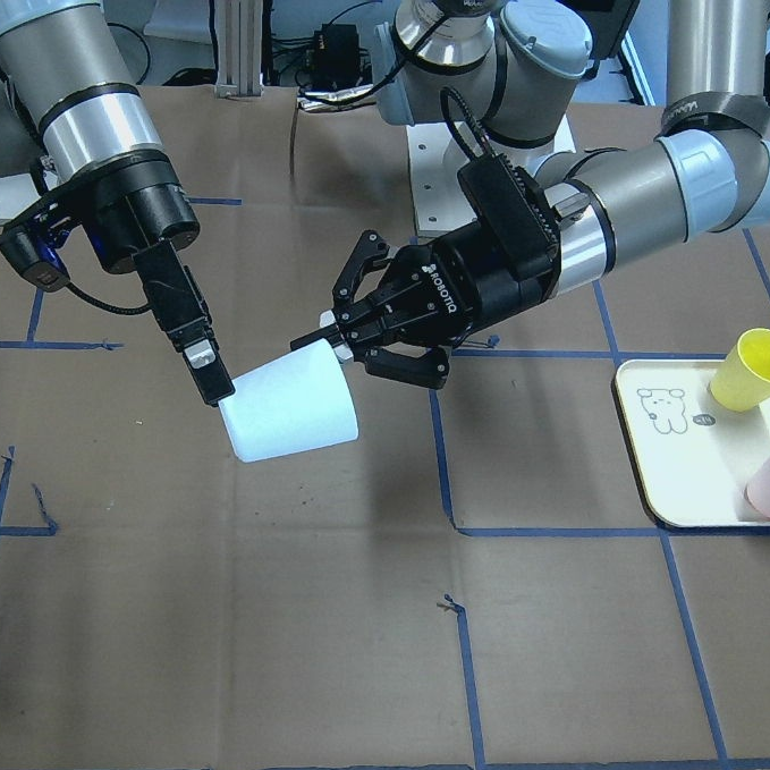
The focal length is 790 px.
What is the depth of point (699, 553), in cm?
86.5
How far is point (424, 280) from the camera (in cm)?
56.8
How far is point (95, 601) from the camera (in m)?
0.806
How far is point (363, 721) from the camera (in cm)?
76.4
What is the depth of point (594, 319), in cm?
102.5
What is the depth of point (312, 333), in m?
0.566
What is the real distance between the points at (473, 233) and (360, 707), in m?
0.470
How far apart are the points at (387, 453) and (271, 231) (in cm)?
36.4
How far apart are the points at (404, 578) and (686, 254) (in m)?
0.632
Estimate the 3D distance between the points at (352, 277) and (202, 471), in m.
0.381
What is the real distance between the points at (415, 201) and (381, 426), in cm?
36.4
